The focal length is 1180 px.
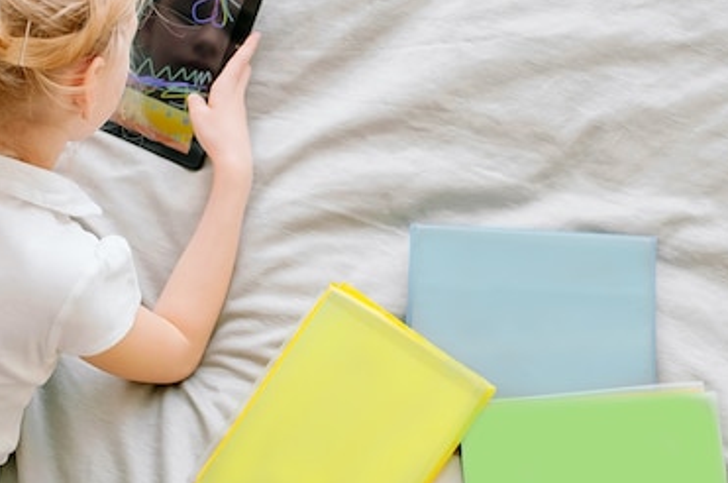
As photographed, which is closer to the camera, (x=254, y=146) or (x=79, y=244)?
(x=79, y=244)

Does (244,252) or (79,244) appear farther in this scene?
(244,252)

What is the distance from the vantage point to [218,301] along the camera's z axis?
972 mm

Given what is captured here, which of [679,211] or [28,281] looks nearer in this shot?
[28,281]

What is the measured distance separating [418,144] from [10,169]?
0.35 meters

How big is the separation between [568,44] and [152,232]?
387 millimetres

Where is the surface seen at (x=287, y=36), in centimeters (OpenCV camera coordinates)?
(-7, -18, 104)

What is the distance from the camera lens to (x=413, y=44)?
1016mm

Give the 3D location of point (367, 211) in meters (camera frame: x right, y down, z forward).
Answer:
(0.00, -0.03, 0.99)

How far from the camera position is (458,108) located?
3.28 feet

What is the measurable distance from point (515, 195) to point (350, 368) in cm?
20

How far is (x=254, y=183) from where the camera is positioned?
1014 millimetres

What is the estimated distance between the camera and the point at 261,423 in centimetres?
94

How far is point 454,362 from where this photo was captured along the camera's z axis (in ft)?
3.04

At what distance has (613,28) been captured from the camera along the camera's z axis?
99 centimetres

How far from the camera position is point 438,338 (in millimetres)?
948

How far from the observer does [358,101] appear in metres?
1.01

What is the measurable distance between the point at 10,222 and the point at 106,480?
239mm

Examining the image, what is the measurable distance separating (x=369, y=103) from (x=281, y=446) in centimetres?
30

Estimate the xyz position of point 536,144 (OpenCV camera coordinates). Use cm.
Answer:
(14, -8, 99)

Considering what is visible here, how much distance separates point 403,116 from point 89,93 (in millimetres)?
301
